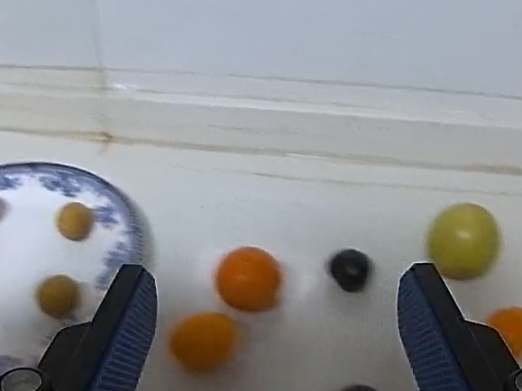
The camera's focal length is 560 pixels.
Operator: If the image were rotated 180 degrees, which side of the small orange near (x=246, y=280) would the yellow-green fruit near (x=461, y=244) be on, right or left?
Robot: left
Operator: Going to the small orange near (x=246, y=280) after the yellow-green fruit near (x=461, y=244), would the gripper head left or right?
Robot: left
